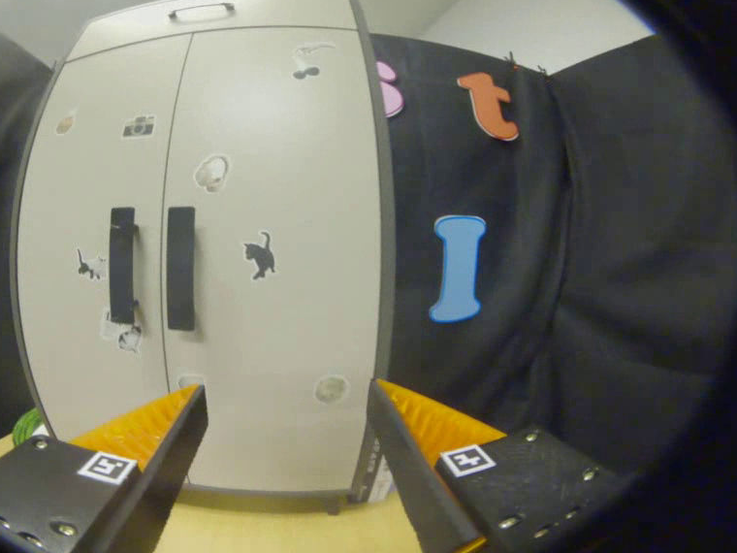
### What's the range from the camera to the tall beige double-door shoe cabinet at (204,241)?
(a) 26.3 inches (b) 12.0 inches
(b) 12.0 inches

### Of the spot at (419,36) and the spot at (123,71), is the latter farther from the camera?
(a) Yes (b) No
(b) No

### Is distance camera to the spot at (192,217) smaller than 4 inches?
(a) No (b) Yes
(a) No

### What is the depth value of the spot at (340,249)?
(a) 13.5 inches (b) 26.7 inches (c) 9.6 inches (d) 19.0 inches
(a) 13.5 inches

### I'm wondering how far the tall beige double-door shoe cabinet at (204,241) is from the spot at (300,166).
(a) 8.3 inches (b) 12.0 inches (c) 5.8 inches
(c) 5.8 inches

